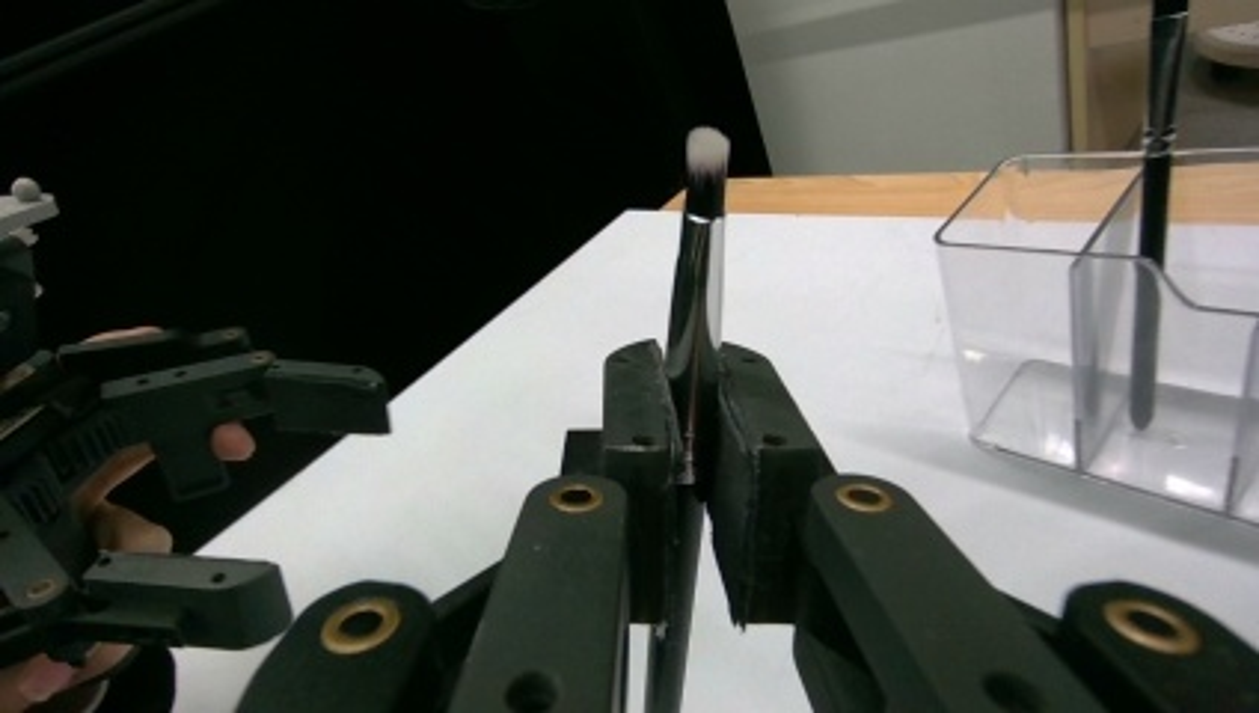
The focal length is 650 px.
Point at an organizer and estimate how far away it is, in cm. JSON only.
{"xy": [1135, 414], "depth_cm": 20.6}
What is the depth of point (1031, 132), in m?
1.315
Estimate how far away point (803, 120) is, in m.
1.655
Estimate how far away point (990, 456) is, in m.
0.262
